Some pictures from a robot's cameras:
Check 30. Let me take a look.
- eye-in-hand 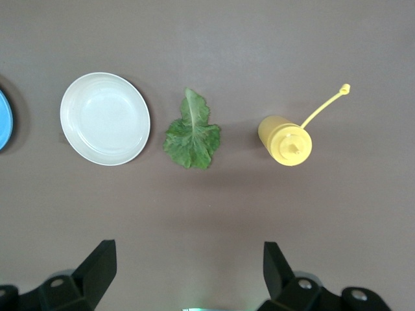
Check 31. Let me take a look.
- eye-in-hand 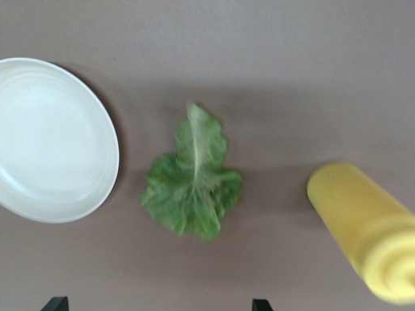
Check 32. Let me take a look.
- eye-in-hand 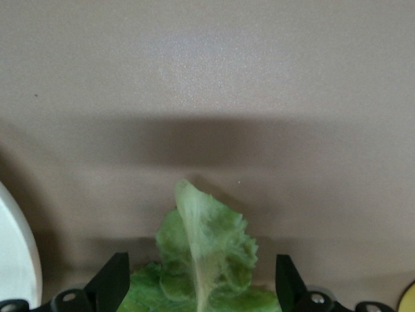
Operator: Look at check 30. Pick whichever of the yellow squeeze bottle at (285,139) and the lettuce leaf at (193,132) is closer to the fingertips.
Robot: The yellow squeeze bottle
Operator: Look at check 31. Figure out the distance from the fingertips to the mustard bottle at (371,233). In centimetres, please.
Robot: About 17.5 cm
